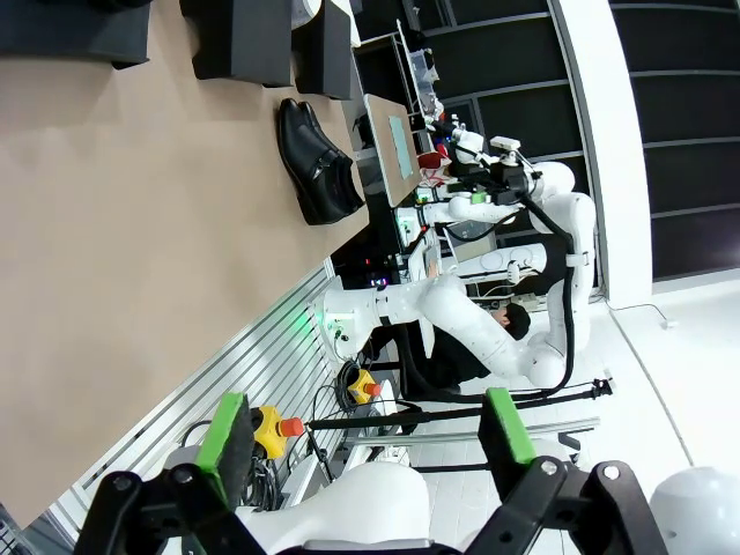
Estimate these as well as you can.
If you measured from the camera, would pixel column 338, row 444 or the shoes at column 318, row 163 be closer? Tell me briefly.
The shoes at column 318, row 163 sits closer.
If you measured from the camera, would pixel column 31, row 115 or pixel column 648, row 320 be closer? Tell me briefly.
Pixel column 31, row 115 sits closer.
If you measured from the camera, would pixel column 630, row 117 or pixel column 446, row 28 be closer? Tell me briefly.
Pixel column 630, row 117 sits closer.
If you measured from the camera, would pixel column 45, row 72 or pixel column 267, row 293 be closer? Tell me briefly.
Pixel column 45, row 72 sits closer.
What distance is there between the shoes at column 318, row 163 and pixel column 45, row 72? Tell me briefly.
55.3 cm or so.
